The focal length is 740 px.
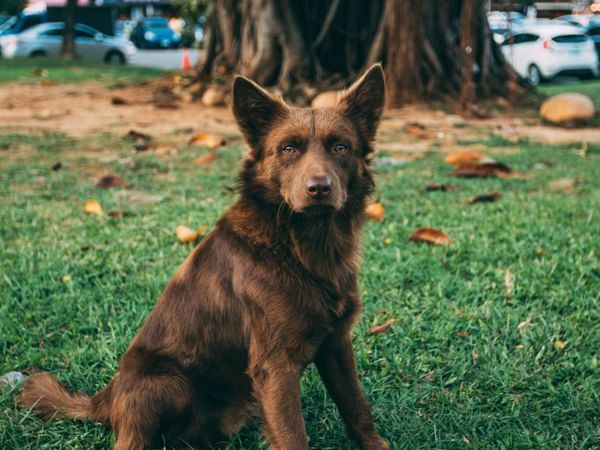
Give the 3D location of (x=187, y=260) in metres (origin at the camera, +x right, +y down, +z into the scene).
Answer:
(-0.47, 0.15, 3.05)

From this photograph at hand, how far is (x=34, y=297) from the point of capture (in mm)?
4160

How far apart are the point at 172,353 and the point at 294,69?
9670mm

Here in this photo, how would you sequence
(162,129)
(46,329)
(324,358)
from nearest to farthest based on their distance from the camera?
(324,358) → (46,329) → (162,129)

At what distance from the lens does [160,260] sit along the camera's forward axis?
467 cm

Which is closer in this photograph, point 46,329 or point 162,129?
point 46,329

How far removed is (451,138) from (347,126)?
21.4 ft

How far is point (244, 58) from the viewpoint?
1308 centimetres

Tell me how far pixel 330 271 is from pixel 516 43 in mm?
22717

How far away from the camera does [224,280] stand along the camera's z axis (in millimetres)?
2859

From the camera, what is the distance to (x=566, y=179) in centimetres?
687

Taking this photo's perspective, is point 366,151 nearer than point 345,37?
Yes

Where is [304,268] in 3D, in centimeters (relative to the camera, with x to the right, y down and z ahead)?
(2, 17, 283)

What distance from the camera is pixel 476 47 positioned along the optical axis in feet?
41.7

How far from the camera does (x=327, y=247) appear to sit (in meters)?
2.90

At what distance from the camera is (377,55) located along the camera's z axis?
11688 mm

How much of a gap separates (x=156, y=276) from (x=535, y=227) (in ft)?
8.76

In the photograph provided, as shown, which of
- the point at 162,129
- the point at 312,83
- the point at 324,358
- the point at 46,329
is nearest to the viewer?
the point at 324,358

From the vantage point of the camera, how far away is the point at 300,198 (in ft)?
9.25

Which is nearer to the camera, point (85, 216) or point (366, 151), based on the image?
point (366, 151)

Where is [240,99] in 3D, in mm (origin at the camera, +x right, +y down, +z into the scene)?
(-249, -525, 3082)

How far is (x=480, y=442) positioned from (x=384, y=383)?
579 millimetres

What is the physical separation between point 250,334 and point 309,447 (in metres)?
0.51
